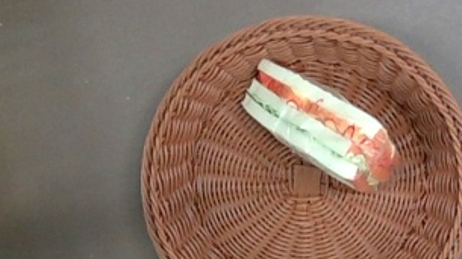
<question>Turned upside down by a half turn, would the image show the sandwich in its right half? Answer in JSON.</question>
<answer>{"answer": "no"}</answer>
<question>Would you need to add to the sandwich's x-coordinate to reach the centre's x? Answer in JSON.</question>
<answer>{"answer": "no"}</answer>
